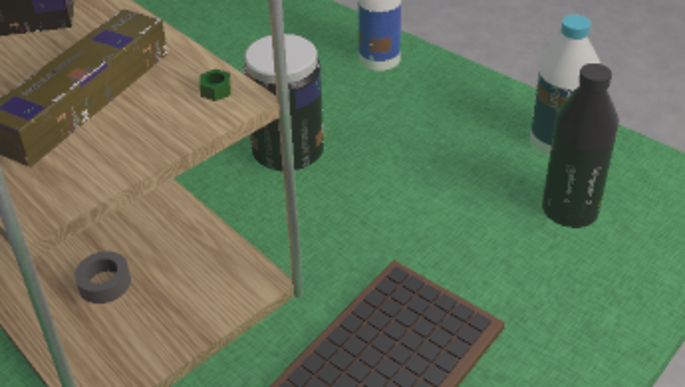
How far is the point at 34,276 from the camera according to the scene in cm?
62.8

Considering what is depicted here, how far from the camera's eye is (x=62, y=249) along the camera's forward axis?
3.046 feet

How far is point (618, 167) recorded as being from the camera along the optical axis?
1.026 meters

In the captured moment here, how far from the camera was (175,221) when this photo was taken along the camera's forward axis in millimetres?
955

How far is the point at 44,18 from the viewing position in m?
0.807

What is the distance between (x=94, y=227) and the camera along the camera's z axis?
3.119 ft

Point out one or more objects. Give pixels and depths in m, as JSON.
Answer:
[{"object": "bottle", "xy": [380, 14], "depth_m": 1.116}, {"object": "box", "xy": [74, 86], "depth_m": 0.687}]

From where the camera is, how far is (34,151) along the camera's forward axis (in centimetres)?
67.0

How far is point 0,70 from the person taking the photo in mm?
771
